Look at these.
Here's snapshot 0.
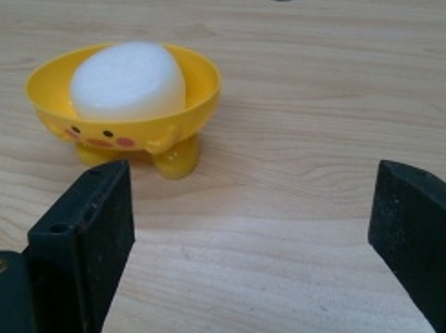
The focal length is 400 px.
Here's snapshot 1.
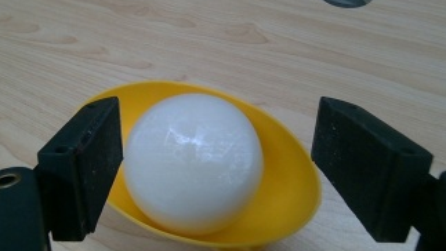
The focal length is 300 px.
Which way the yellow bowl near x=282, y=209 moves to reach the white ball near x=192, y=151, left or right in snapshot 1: left.
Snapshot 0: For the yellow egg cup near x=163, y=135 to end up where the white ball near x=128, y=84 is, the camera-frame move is 2 cm to the left, 3 cm up and 0 cm forward.
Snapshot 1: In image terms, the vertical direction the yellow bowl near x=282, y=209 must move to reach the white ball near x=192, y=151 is up.
